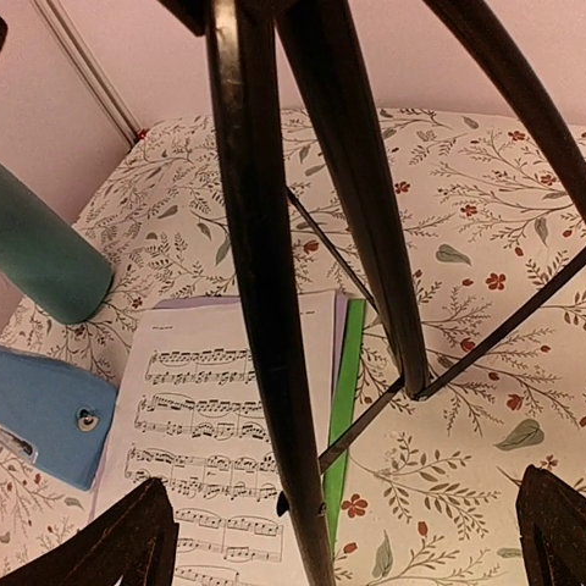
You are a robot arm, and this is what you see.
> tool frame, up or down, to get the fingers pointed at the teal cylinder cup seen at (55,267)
down
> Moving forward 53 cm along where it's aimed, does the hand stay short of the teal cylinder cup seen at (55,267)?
nope
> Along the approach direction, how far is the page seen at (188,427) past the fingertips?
0.174 m
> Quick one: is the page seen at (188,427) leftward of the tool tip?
yep
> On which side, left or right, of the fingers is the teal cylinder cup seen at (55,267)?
left
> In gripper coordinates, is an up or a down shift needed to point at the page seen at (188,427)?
down
